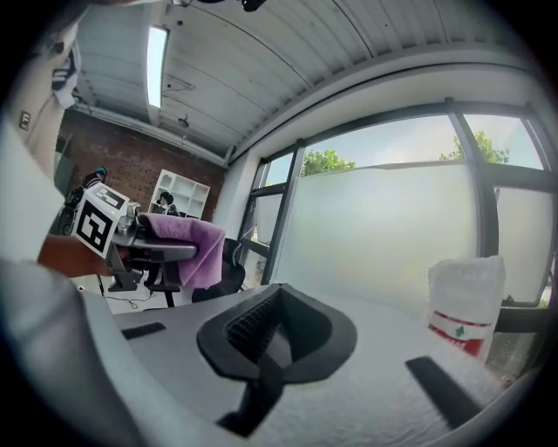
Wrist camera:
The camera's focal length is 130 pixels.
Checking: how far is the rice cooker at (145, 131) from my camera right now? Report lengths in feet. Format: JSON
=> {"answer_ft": null}
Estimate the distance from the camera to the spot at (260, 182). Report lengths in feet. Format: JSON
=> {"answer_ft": 7.5}
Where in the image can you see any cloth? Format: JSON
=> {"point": [207, 255]}
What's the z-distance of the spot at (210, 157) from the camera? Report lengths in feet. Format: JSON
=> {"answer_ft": 8.1}
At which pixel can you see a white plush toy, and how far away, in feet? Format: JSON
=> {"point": null, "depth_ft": null}
